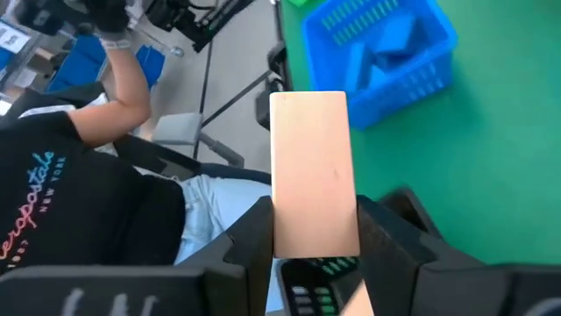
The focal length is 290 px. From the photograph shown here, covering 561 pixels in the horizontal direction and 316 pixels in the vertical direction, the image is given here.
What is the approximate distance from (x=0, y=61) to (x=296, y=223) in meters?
3.663

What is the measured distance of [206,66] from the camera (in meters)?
2.918

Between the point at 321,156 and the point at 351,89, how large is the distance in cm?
19.7

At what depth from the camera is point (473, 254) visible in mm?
185

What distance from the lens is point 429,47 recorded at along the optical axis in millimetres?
262

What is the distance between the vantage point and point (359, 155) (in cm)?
27.4

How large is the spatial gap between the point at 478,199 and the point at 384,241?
0.540ft

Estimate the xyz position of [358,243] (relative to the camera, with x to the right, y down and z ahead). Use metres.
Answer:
(0.025, 0.027, 0.091)

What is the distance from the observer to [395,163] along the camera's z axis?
0.807ft

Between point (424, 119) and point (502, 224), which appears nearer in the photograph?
point (502, 224)

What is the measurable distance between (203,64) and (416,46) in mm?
3009

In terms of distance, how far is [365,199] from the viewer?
0.322ft

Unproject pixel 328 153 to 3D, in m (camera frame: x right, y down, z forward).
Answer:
(0.016, -0.002, 0.096)

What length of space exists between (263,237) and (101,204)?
23.18 inches

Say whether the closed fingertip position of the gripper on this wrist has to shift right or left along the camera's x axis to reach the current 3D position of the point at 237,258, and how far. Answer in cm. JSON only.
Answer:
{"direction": "left", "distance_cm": 2.0}

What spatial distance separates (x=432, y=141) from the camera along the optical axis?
9.13 inches

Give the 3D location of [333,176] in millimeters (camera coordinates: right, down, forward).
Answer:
(17, 6, 94)

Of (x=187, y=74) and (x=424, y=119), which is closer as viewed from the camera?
(x=424, y=119)

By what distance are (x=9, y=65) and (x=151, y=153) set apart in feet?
9.400

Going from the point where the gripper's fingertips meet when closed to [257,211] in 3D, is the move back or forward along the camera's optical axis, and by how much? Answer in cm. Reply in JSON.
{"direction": "back", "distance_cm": 1.9}

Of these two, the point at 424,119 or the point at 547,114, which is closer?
the point at 547,114

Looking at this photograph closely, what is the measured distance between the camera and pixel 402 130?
25.4cm

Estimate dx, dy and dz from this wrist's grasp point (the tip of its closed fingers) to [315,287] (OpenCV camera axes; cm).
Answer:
(1.7, 8.4, 11.5)

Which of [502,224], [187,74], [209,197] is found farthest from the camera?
[187,74]

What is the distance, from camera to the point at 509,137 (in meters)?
0.197

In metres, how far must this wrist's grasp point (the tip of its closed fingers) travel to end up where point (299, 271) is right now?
0.136

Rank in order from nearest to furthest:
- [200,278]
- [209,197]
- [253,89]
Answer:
[200,278], [209,197], [253,89]
